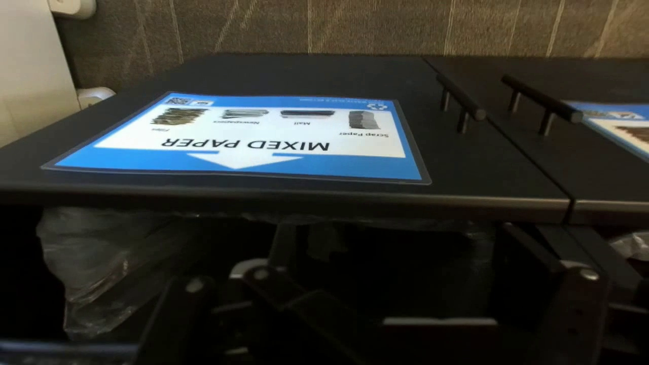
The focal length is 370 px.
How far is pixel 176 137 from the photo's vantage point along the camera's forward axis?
0.337 m

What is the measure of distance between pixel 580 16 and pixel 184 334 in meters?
0.992

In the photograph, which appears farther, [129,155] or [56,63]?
[56,63]

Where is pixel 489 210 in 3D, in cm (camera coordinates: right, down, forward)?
(11.0, 1.7, 25.2)

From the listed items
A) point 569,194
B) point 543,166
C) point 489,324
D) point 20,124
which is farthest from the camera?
point 20,124

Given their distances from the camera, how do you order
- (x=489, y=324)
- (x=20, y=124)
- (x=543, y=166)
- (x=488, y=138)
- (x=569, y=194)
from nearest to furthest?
(x=489, y=324) → (x=569, y=194) → (x=543, y=166) → (x=488, y=138) → (x=20, y=124)

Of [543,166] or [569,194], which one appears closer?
[569,194]

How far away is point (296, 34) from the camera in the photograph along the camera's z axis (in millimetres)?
830

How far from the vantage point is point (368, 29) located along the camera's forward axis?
32.29 inches

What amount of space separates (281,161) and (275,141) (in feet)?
0.140

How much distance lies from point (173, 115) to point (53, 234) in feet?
0.520

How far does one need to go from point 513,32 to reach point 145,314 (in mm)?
872

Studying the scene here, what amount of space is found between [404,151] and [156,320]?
25.4cm

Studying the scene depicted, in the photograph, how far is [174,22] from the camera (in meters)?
0.832

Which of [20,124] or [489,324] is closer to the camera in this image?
[489,324]

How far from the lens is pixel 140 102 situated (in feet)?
1.443

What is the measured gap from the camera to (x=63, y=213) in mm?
290

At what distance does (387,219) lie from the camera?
0.259 m

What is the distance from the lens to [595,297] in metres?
0.101

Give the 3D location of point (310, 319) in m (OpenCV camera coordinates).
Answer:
(-0.004, 0.031, 0.087)

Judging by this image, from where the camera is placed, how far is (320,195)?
254 mm

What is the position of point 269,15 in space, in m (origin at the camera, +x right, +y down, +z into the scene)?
(-0.122, -0.370, 0.814)

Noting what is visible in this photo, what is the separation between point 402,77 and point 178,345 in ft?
1.795
